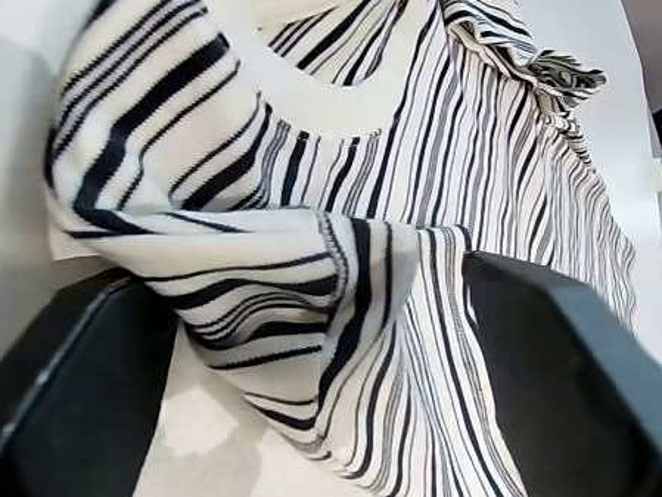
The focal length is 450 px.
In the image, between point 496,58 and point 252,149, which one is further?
point 496,58

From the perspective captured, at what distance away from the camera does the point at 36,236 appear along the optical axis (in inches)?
3.07

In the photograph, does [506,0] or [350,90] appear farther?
[506,0]

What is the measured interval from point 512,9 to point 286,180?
214 mm

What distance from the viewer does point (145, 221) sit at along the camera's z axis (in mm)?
74

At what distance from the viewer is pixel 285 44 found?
13.2cm

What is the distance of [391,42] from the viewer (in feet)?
0.552

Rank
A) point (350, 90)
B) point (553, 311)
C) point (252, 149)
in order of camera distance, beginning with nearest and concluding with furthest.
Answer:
point (553, 311)
point (252, 149)
point (350, 90)

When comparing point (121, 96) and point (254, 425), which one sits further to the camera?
point (254, 425)

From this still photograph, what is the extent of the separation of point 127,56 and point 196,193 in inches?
1.06

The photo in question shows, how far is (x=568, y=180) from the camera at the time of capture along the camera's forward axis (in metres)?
0.308

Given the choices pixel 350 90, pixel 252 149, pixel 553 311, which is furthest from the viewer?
pixel 350 90

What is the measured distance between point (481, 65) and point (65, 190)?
218 millimetres

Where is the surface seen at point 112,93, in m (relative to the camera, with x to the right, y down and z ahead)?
(-0.039, -0.028, 0.079)

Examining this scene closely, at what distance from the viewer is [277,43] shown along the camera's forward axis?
0.427 ft

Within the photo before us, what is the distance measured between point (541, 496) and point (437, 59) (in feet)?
0.574

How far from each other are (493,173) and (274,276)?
0.585ft

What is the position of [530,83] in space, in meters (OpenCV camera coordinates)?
(0.118, -0.098, 0.264)

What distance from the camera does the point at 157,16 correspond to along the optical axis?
0.081 metres

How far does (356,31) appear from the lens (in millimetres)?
152

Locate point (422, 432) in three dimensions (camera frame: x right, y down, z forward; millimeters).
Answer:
(28, 56, 138)

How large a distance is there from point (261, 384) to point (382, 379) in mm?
45

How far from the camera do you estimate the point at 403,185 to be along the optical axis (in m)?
0.163
